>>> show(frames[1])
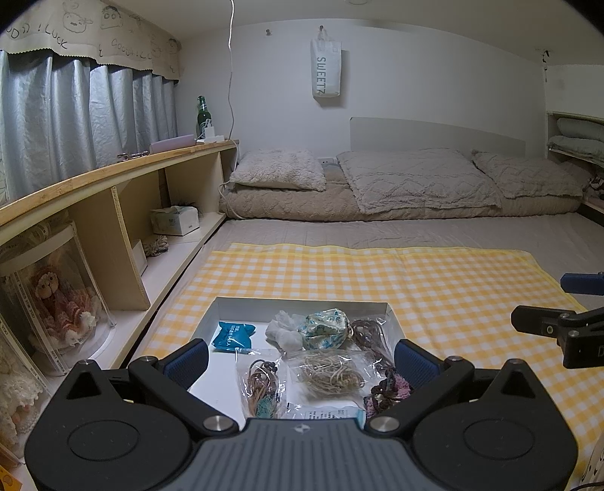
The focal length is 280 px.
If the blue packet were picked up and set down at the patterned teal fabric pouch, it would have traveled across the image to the right.
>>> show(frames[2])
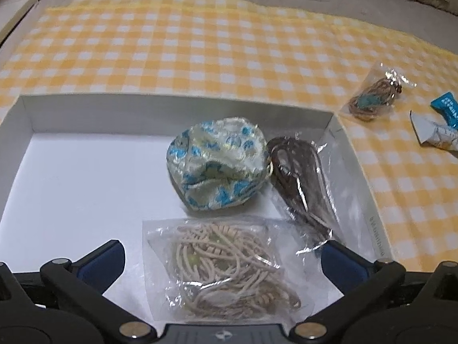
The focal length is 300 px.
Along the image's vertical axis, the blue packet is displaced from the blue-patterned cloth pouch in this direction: up.
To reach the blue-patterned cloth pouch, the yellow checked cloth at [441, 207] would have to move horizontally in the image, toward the left.
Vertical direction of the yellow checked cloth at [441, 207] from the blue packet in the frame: down
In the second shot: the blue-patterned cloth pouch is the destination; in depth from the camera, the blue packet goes closer
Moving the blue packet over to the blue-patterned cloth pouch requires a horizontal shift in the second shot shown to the left.
